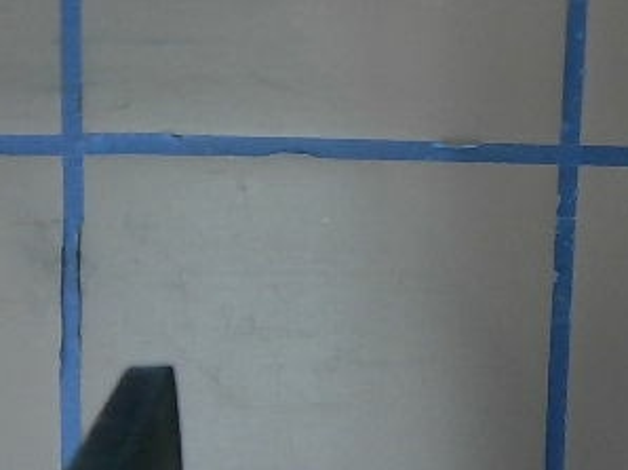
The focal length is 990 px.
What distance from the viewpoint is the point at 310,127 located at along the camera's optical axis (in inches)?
18.25

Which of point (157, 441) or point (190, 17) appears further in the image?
point (190, 17)

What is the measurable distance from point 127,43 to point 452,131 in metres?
0.157

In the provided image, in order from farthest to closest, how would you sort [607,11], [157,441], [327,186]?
[327,186] > [607,11] > [157,441]

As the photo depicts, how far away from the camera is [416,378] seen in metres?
0.484

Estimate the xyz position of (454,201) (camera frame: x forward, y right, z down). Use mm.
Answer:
(464, 66, -16)

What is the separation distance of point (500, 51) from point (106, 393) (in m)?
0.252

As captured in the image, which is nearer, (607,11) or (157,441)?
(157,441)

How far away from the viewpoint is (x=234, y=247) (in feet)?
1.574

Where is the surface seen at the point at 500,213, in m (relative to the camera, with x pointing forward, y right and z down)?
(0.463, 0.088, -0.010)

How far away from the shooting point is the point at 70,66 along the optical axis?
470 millimetres

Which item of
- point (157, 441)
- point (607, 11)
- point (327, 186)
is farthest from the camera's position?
point (327, 186)

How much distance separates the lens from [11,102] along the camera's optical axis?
0.476 metres

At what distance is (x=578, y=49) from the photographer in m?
0.443

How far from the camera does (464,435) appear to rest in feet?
1.600

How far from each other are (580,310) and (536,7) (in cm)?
14.6

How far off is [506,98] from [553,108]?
0.022 metres

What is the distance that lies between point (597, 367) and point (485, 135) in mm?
125

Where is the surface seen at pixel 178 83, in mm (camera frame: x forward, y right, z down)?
(466, -64, -71)

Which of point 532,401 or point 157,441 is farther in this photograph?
point 532,401

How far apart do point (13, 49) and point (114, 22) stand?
0.163 ft

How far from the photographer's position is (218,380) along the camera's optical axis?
0.495 meters

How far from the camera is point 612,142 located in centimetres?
45.0
